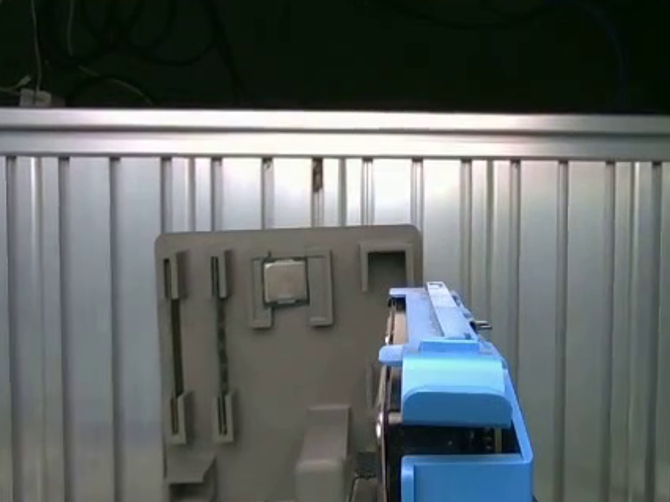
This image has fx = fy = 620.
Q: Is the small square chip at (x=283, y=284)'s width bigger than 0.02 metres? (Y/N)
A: Y
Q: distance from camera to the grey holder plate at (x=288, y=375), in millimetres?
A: 494 millimetres
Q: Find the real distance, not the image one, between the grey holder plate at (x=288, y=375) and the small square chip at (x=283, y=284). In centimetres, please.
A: 7.4 centimetres
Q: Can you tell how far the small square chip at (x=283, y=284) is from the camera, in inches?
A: 19.0 inches
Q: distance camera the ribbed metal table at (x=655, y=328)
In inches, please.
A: 20.4 inches
